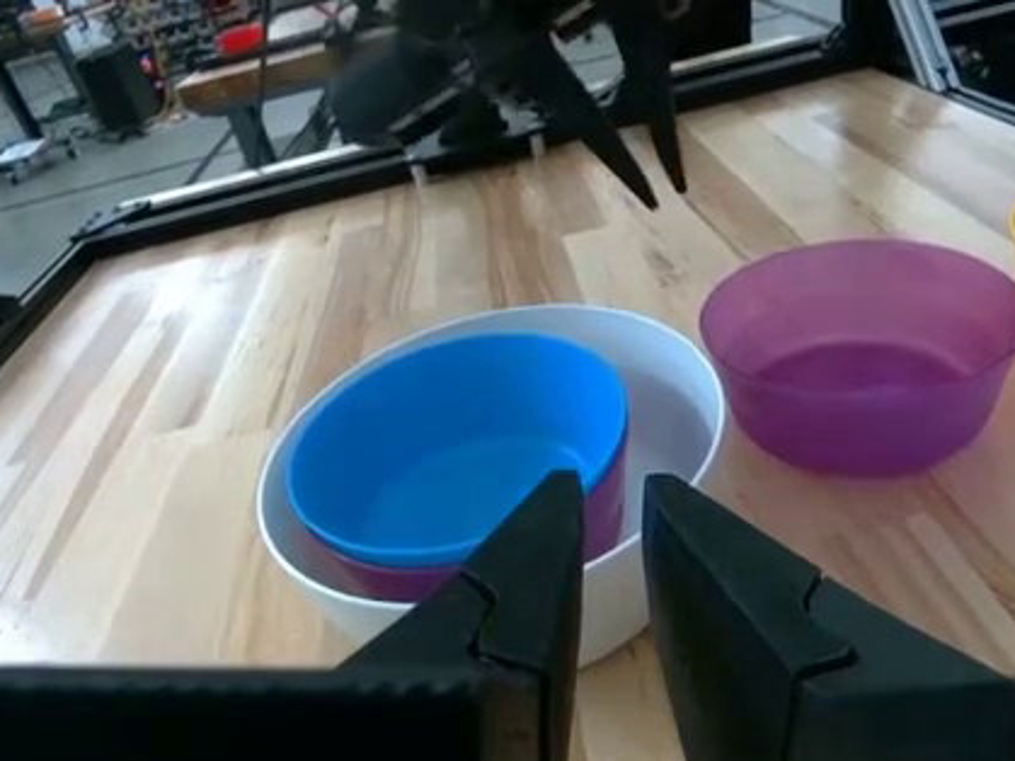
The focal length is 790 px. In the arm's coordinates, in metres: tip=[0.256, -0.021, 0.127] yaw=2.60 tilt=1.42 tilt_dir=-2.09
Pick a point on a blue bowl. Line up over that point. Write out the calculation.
Blue bowl: pixel (454, 437)
Going straight down, the gripper lands: below the image
Gap right in the image ≈ -0.070 m
Gap up in the image ≈ 0.200 m
Image right, in the arm's axes = (cos(yaw), sin(yaw)) = (cos(2.60), sin(2.60)) = (-0.857, 0.516)
Image up, in the arm's axes = (-sin(yaw), cos(yaw)) = (-0.516, -0.857)
Move = gap right × image right + gap up × image up = -0.070 × (-0.857, 0.516) + 0.200 × (-0.516, -0.857) = (-0.043, -0.208) m
New position = tip + move = (0.256, -0.021) + (-0.043, -0.208) = (0.213, -0.229) m
Length of the move = √((-0.043)² + (-0.208)²) = 0.212 m
Lined up before moving (within 0.02 m)? 0.212 ≥ 0.02, so no
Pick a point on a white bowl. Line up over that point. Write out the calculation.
White bowl: pixel (672, 427)
Going straight down, the gripper lands: below the image
Gap right in the image ≈ 0.021 m
Gap up in the image ≈ 0.171 m
Image right, in the arm's axes = (cos(yaw), sin(yaw)) = (cos(2.60), sin(2.60)) = (-0.857, 0.516)
Image up, in the arm's axes = (-sin(yaw), cos(yaw)) = (-0.516, -0.857)
Move = gap right × image right + gap up × image up = 0.021 × (-0.857, 0.516) + 0.171 × (-0.516, -0.857) = (-0.106, -0.136) m
New position = tip + move = (0.256, -0.021) + (-0.106, -0.136) = (0.150, -0.157) m
Length of the move = √((-0.106)² + (-0.136)²) = 0.172 m
Lined up before moving (within 0.02 m)? 0.172 ≥ 0.02, so no
